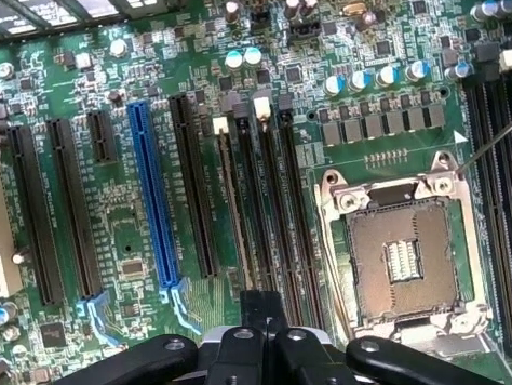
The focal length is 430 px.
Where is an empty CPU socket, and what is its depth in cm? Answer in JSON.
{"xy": [400, 255], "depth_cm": 21.3}
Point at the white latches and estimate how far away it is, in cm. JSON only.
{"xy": [220, 124], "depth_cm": 19.2}
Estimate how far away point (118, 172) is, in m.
0.22
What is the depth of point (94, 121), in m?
0.20
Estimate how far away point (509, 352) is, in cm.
21.1
